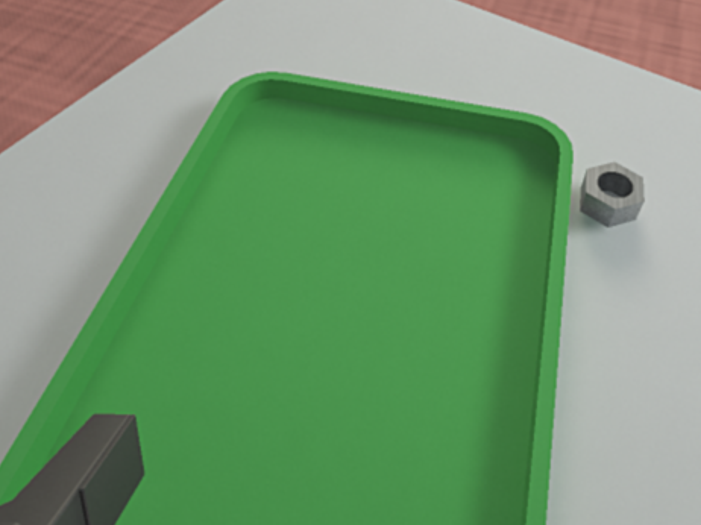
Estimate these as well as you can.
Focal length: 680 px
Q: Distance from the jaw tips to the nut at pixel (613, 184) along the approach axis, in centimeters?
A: ~12.5 centimeters.
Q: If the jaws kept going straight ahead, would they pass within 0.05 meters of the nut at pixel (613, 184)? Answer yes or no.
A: No.
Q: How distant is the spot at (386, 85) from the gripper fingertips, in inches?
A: ~6.9 inches.
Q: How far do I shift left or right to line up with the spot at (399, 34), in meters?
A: Left: 0.014 meters.
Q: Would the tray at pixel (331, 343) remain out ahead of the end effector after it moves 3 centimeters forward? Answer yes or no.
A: Yes.
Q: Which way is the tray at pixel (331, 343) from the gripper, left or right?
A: Left.
